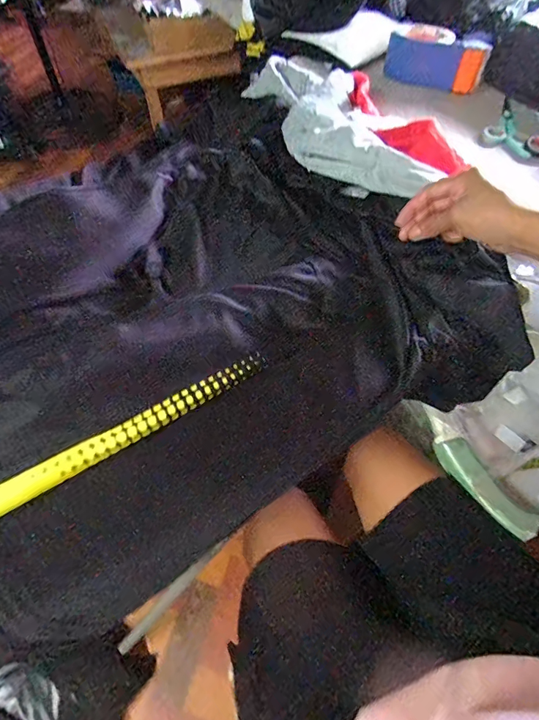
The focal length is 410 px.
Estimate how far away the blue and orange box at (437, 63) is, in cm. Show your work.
Opposite edges: (385, 57), (485, 67)
Real span: about 15.6 cm
Apparent span = sqrt((485 - 385)^2 + (67 - 57)^2) = 100 px
Depth = focal length * real span / apparent span = 410 * 15.6 / 100 = 64.0 cm
